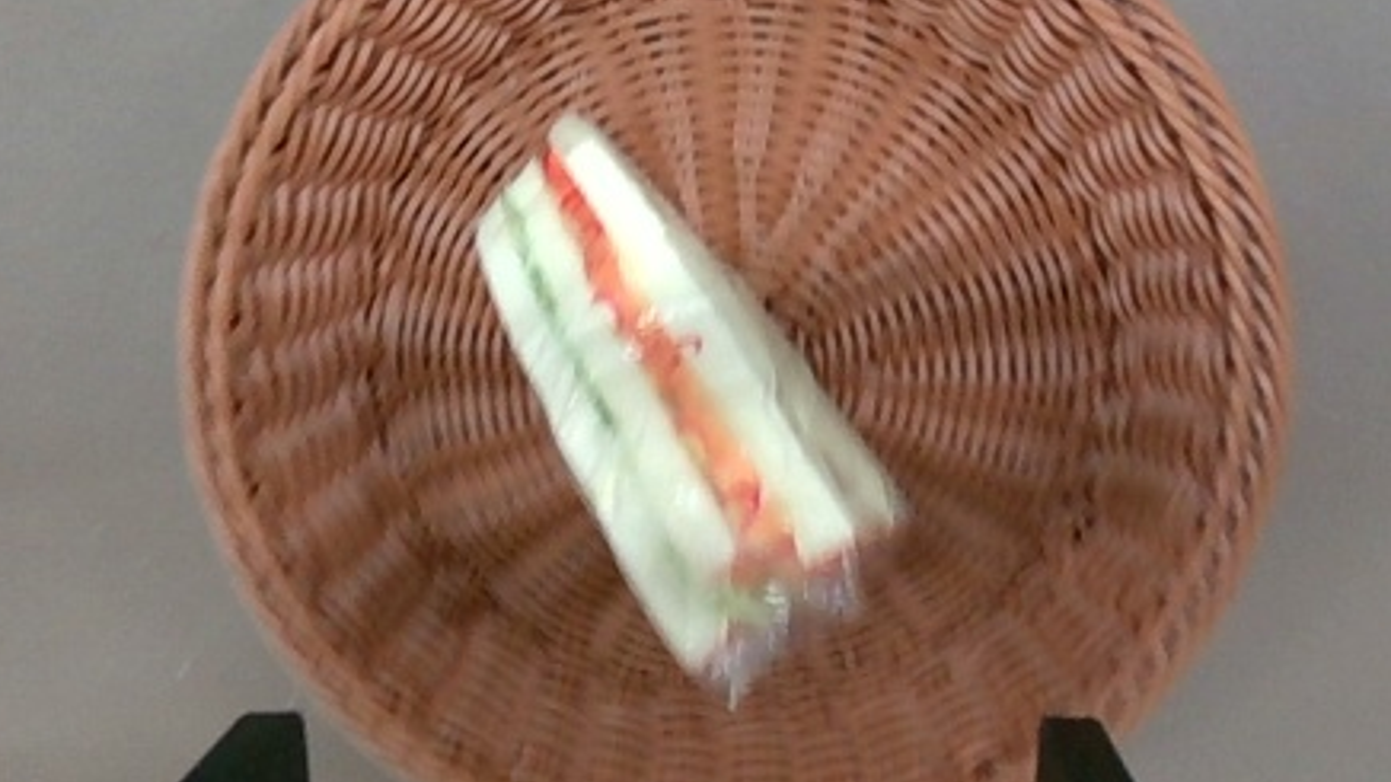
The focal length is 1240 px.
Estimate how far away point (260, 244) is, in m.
0.325
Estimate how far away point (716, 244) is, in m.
0.357
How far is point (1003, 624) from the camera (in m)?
0.372
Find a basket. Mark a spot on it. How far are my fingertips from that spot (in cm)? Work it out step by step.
Where the fingertips would meet: pixel (682, 735), depth ≈ 16.3 cm
Basket: pixel (961, 148), depth ≈ 35.3 cm
Ahead = object depth − fingertip depth = 35.3 − 16.3 = 19.0 cm
Right of the fingertips ≈ 6.5 cm
Down from the fingertips ≈ -10.7 cm
Straight-line distance = √(ahead² + right² + down²) = √(19.0² + 6.5² + (-10.7)²) = 22.8 cm
